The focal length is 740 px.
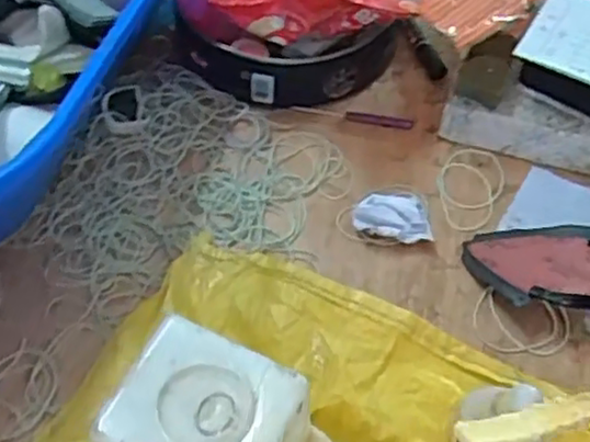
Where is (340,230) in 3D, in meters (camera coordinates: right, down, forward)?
(0.043, 0.009, 0.712)

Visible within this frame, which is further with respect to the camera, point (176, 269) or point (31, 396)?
point (176, 269)

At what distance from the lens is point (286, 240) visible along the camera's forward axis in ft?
2.348

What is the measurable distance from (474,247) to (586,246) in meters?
0.096

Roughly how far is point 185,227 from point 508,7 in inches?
14.98

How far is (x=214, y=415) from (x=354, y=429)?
14.6cm

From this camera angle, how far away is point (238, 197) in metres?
0.728

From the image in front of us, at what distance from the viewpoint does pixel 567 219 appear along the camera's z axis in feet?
2.393

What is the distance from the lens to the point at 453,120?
2.522ft

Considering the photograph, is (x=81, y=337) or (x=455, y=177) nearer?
(x=81, y=337)

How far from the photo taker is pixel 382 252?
2.311 ft

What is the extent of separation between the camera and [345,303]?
63.5 centimetres

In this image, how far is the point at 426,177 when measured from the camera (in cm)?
75.7

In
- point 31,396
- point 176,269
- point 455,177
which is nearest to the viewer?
point 31,396

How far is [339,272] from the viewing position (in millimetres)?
690

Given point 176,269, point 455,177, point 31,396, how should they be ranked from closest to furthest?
point 31,396 → point 176,269 → point 455,177

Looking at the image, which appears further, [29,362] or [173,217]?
[173,217]

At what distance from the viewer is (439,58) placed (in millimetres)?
848

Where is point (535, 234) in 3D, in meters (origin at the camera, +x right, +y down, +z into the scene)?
(0.224, 0.012, 0.698)

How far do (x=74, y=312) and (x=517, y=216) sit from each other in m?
0.425

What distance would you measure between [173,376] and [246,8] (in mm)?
429

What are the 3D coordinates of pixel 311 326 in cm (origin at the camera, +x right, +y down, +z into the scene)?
(1.4, 8.7, 62.5)

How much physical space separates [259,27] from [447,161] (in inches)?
9.60
